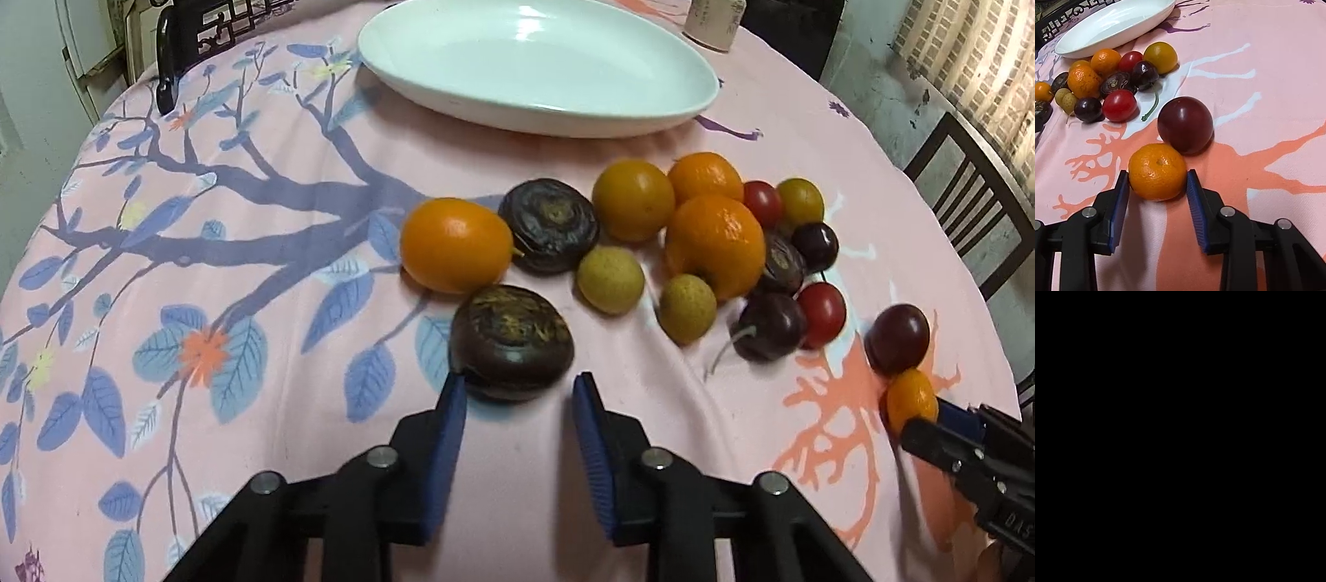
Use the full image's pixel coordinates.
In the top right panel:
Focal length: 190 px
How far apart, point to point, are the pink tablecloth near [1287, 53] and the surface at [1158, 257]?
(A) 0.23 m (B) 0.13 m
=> (A) 0.23 m
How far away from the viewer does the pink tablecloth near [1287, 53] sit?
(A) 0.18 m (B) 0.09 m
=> (A) 0.18 m
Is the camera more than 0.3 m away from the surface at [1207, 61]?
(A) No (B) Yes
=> (A) No
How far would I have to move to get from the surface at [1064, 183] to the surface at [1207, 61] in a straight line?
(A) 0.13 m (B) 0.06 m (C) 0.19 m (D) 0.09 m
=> (C) 0.19 m
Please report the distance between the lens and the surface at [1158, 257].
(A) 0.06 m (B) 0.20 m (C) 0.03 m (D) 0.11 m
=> (D) 0.11 m
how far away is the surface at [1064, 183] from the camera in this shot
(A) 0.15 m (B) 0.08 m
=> (A) 0.15 m
